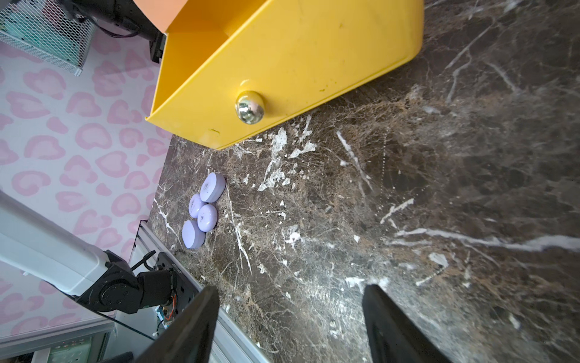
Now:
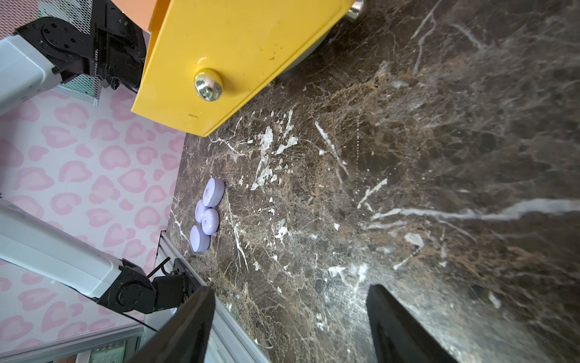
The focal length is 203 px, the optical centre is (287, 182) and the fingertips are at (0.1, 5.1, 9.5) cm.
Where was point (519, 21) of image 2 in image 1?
[552, 74]
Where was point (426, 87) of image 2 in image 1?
[458, 118]
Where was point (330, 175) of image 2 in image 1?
[351, 187]
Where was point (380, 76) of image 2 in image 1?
[411, 99]
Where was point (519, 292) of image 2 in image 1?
[537, 316]
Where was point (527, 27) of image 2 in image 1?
[559, 80]
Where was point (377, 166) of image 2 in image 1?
[404, 185]
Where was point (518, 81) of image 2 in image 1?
[548, 127]
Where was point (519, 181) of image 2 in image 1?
[543, 218]
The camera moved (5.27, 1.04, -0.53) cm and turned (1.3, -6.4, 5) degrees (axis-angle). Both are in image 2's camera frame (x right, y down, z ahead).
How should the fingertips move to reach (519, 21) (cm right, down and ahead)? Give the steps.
Match in image 1: (552, 74)
Lens distortion: small
Without the rotation = (552, 74) rotated by (-1.3, 6.4, -5) degrees = (606, 35)
Shift in x = 606 - 519 = 87 px
Pixels from centre = 606 - 287 = 319 px
Depth = (focal length · move right - pixels from centre · move ahead) / shift = (203 · 5.27 - 319 · (-0.53)) / 87 = (1069.81 - (-169.07)) / 87 = 1238.88 / 87 = 14.2 cm
Right of the camera ≈ 16.3 cm
Down from the camera ≈ -10.4 cm
From the fingertips = (right, down, depth) - fingertips = (16.3, -10.4, 14.2) - (0.1, 5.1, 9.5) = (16.2, -15.5, 4.7) cm
Between the fingers? no
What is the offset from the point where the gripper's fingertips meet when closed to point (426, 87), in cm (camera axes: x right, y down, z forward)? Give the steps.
Match in image 1: (458, 118)
Lens distortion: small
Without the rotation = (458, 118) rotated by (-1.3, 6.4, -5) degrees = (492, 99)
Shift in x = 492 - 426 = 66 px
Pixels from centre = 492 - 287 = 205 px
Depth = (focal length · move right - pixels from centre · move ahead) / shift = (203 · 5.27 - 205 · (-0.53)) / 66 = (1069.81 - (-108.65)) / 66 = 1178.46 / 66 = 17.9 cm
Right of the camera ≈ 12.2 cm
Down from the camera ≈ -7.7 cm
From the fingertips = (right, down, depth) - fingertips = (12.2, -7.7, 17.9) - (0.1, 5.1, 9.5) = (12.1, -12.8, 8.4) cm
Between the fingers? no
